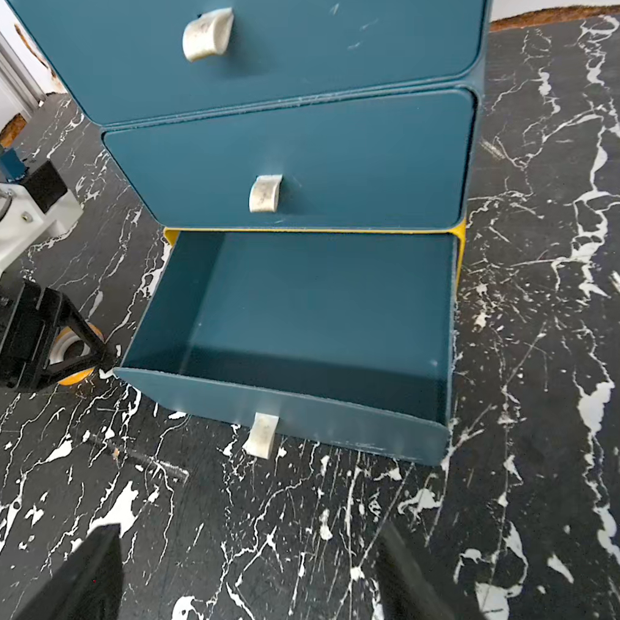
Q1. Along the gripper's pointing direction, how far is the fingertip plane from the bottom drawer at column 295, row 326 in centimeters? Round it. Answer in JSON.
A1. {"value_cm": 20}

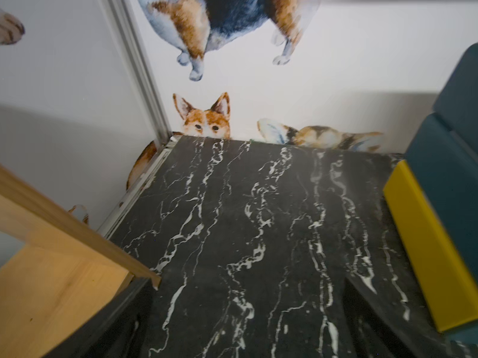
Q2. Along the gripper's pointing direction, how far is the fingertip plane from the yellow strip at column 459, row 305 in centimeters? Round it. Answer in JSON.
A2. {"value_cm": 6}

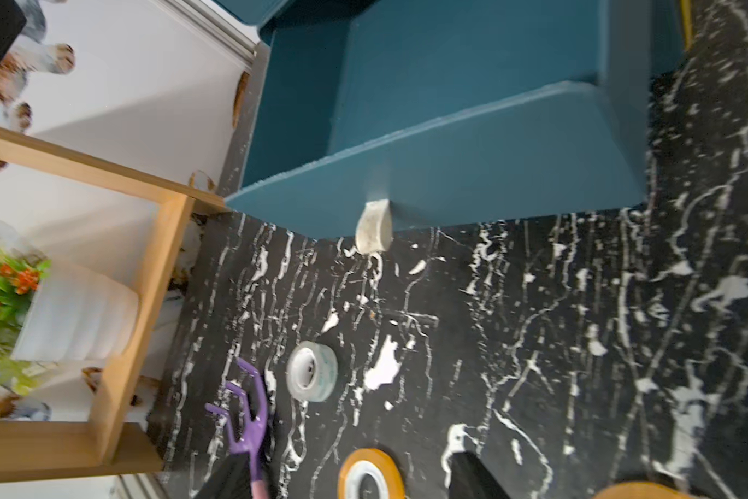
Q3. Along the gripper's pointing direction, how far is the fingertip plane from the yellow strip at column 372, row 456 in centimeters? Round it. Answer in JSON.
A3. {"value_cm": 11}

